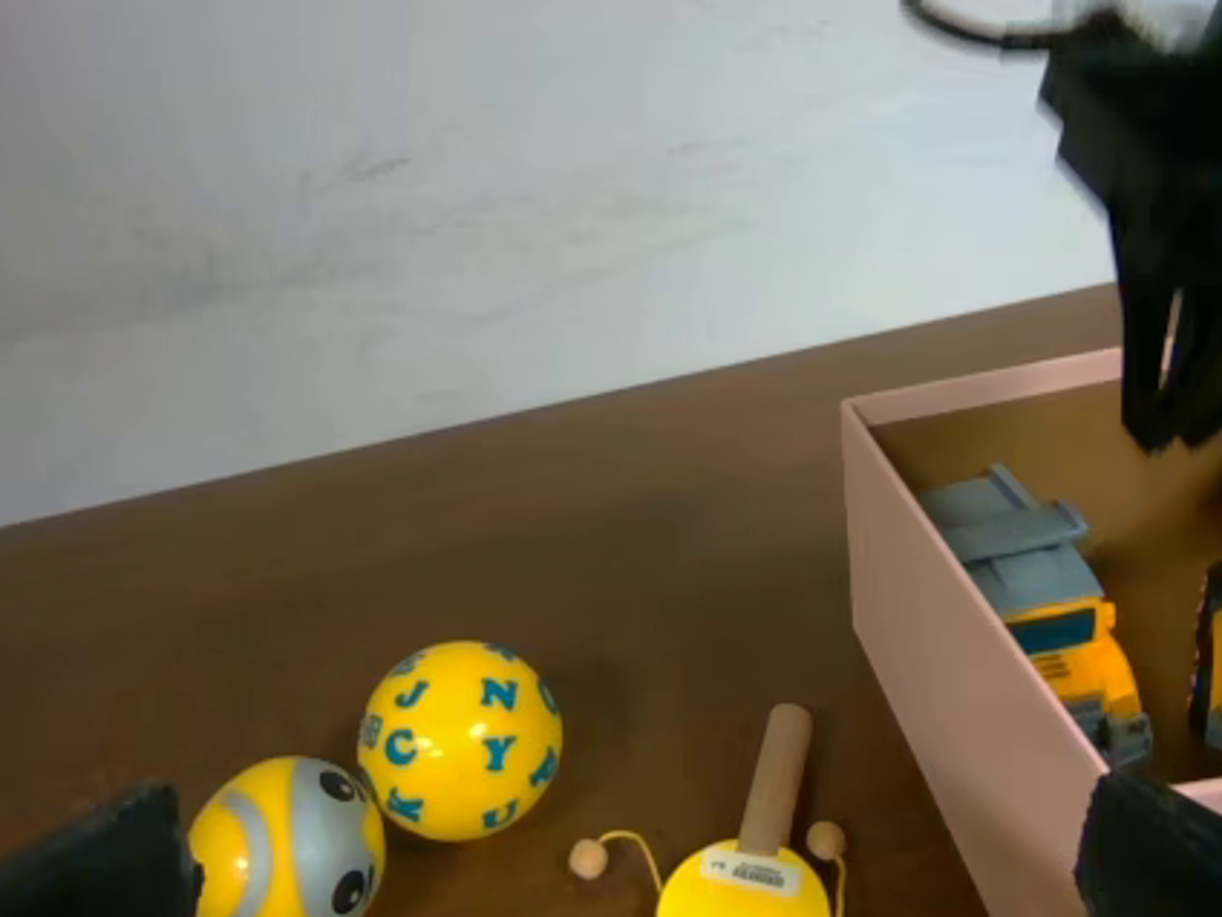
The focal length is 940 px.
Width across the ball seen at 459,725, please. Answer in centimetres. I'd estimate 6 centimeters.
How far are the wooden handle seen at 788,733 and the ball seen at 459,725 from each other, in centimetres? About 11 centimeters apart.
